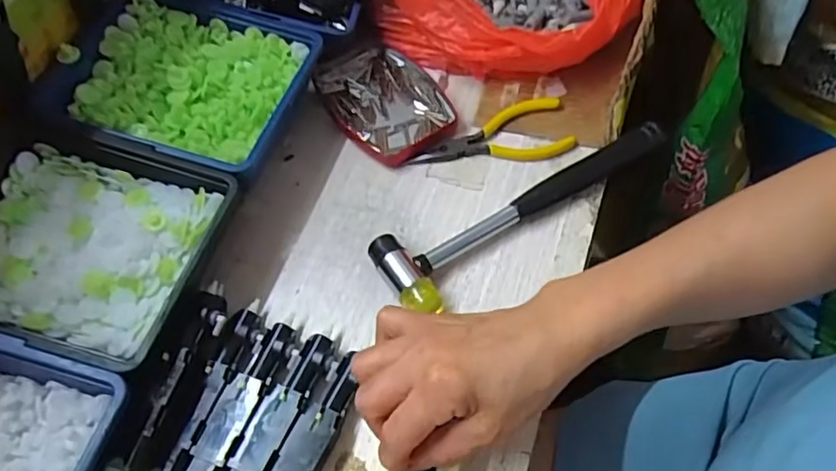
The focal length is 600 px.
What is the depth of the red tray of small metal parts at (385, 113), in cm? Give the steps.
Endpoints: (351, 50), (417, 155)
Real size ≈ 10.0 cm
Size in pixels = √((417 − 351)² + (155 − 50)²) = 124 px
Depth = focal length × real size / size in pixels = 600 × 10.0 / 124 = 48.4 cm
